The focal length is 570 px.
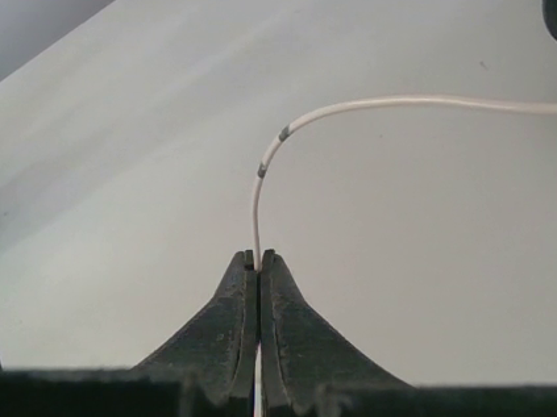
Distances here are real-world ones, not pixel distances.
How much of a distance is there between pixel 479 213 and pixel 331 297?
13.4cm

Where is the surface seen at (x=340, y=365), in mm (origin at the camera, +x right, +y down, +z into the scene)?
(9, 22, 80)

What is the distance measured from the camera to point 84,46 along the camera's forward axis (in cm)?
73.6

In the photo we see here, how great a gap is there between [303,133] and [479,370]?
265 mm

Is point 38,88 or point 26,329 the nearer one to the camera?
point 26,329

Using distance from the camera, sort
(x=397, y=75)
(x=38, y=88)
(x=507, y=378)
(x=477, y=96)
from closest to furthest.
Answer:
(x=507, y=378)
(x=477, y=96)
(x=397, y=75)
(x=38, y=88)

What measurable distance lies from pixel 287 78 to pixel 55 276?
307 millimetres

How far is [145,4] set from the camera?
739 mm

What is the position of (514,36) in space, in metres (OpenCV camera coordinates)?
(0.216, -0.159, 0.523)

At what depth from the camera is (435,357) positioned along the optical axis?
1.329 ft

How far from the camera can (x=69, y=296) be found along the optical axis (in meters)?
0.538

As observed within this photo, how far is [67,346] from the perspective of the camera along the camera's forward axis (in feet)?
1.672

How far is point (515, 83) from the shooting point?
497 millimetres

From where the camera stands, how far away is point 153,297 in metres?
0.506

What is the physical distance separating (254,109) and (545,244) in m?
0.302

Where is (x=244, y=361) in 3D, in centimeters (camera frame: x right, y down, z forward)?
(-0.5, 2.2, 8.1)

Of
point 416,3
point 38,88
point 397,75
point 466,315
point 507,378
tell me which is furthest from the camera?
point 38,88

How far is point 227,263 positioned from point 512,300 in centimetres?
23.1

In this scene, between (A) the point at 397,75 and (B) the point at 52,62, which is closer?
(A) the point at 397,75

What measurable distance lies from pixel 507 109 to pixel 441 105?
0.184 ft

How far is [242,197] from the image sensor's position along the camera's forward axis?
1.738 ft

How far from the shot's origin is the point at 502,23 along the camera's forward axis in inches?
21.04

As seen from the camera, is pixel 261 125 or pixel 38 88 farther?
pixel 38 88
